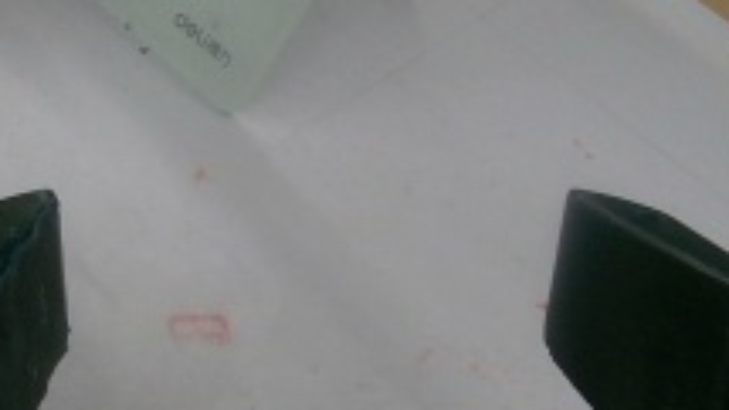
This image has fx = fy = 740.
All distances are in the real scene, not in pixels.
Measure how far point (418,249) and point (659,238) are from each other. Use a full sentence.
The vector from point (418,249) to point (659,238) has a length of 12.3 centimetres.

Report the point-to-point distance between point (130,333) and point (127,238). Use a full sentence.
Point (130,333) and point (127,238) are 2.6 centimetres apart.

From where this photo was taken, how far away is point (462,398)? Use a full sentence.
Looking through the camera, point (462,398) is about 18.5 centimetres away.

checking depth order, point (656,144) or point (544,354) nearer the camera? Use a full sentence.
Depth-wise, of point (656,144) and point (544,354), the nearer is point (544,354).

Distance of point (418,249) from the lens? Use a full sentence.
Point (418,249) has a depth from the camera of 21.2 centimetres.

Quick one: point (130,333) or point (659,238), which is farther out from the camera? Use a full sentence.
Of point (659,238) and point (130,333), the more distant from the viewpoint is point (130,333).

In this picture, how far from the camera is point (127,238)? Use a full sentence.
In this image, the depth of point (127,238) is roughly 17.1 centimetres.

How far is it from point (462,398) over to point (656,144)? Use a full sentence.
The distance of point (462,398) from point (656,144) is about 16.4 centimetres.

